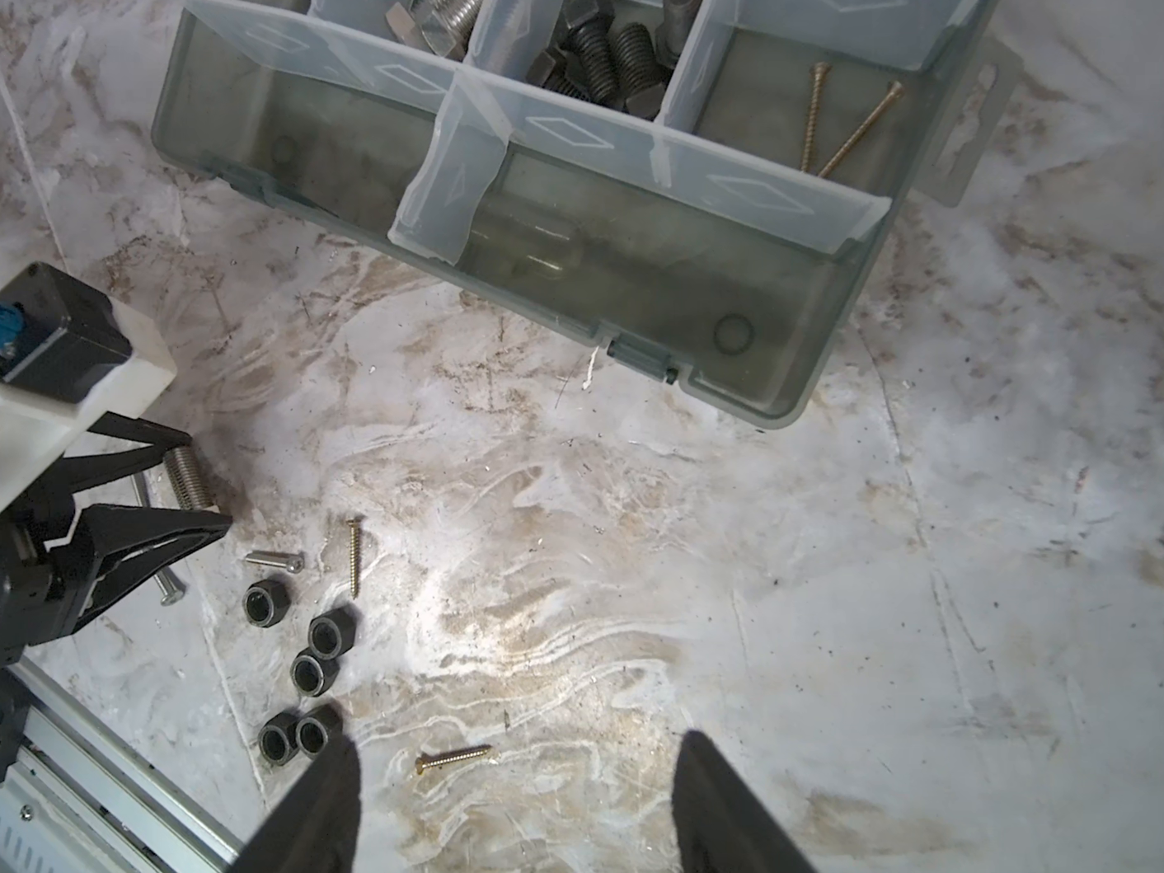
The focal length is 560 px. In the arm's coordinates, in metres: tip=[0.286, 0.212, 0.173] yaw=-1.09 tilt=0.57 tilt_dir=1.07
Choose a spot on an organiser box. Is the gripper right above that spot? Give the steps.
Organiser box: at (679, 299)
Going straight down, the gripper lands at: (632, 571)
Error right in the image ≈ 0.021 m
Error up in the image ≈ 0.109 m
Image right, in the arm's axes = (cos(yaw), sin(yaw)) = (cos(-1.09), sin(-1.09)) = (0.462, -0.887)
Image up, in the arm's axes = (-sin(yaw), cos(yaw)) = (0.887, 0.462)
Move = error right · image right + error up · image up = 0.021 · (0.462, -0.887) + 0.109 · (0.887, 0.462) = (0.106, 0.032) m
Goal = tip + move = (0.286, 0.212) + (0.106, 0.032) = (0.392, 0.244) m
Distance to move = √(0.106² + 0.032²) = 0.111 m
Lined up (within 0.02 m)? 0.111 ≥ 0.02, so no
